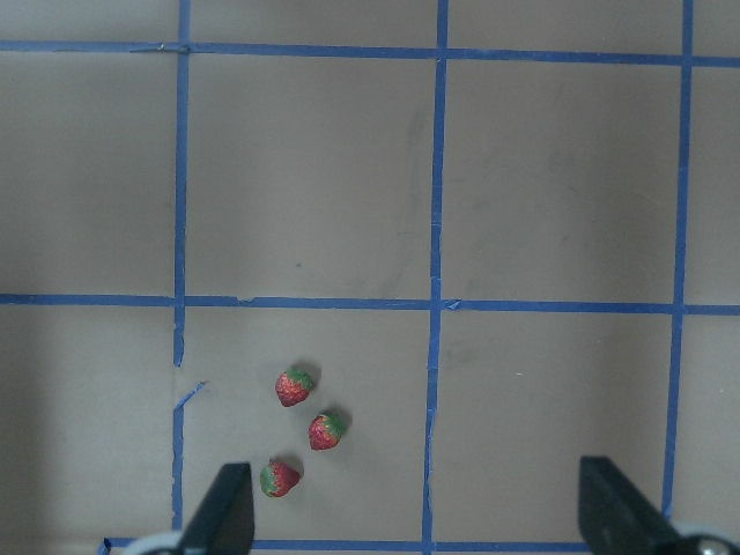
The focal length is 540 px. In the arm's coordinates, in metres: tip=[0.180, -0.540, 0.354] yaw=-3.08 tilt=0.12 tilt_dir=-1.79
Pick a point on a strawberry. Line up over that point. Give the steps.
Strawberry: at (294, 384)
Spot straight below the gripper: (376, 345)
Gap right in the picture ≈ -0.077 m
Gap up in the picture ≈ -0.030 m
Picture right, in the arm's axes = (cos(yaw), sin(yaw)) = (cos(-3.08), sin(-3.08)) = (-0.998, -0.062)
Picture up, in the arm's axes = (-sin(yaw), cos(yaw)) = (0.062, -0.998)
Move = gap right * picture right + gap up * picture up = -0.077 * (-0.998, -0.062) + (-0.030) * (0.062, -0.998) = (0.075, 0.035) m
New position = tip + move = (0.180, -0.540) + (0.075, 0.035) = (0.255, -0.505) m
Length of the move = sqrt(0.075^2 + 0.035^2) = 0.083 m
Already lined up (within 0.02 m)? 0.083 >= 0.02, so no
